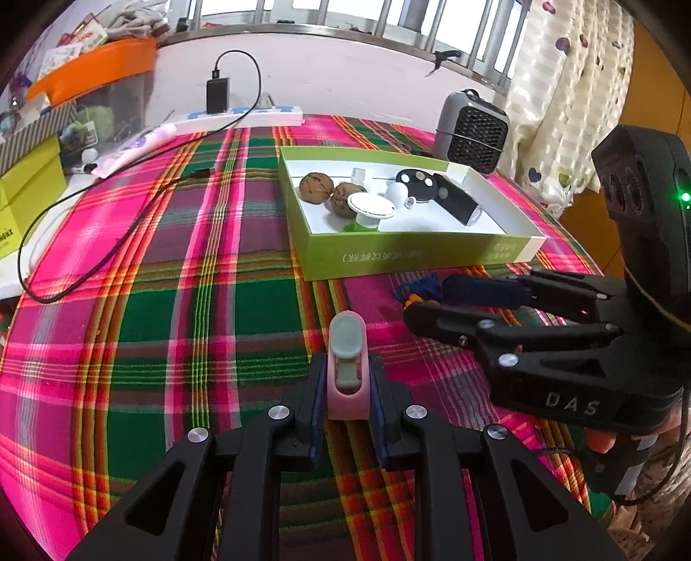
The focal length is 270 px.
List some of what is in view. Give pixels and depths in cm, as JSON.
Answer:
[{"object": "pink clip", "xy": [348, 367], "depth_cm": 11.0}, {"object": "plaid tablecloth", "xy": [173, 328], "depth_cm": 12.5}]

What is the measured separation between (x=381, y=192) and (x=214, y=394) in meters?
0.23

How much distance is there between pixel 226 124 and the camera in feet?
1.12

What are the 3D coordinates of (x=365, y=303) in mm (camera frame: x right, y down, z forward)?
(12, 6, 161)

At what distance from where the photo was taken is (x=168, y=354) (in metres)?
0.11

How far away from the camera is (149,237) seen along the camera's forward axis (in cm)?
16.5

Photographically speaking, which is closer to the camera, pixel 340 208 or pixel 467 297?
pixel 467 297

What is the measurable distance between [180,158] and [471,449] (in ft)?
1.26

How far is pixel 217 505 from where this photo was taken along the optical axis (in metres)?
0.05

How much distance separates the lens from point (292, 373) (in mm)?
124

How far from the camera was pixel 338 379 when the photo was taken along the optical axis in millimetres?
106

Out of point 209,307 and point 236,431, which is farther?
point 209,307

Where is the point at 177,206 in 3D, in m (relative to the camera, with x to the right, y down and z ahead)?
(-0.149, -0.077, 0.193)

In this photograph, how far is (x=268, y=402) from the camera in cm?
11.2

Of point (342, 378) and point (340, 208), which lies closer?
point (342, 378)

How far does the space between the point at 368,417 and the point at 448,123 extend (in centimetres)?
38.3

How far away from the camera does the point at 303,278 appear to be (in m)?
0.16

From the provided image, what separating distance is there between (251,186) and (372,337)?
181mm
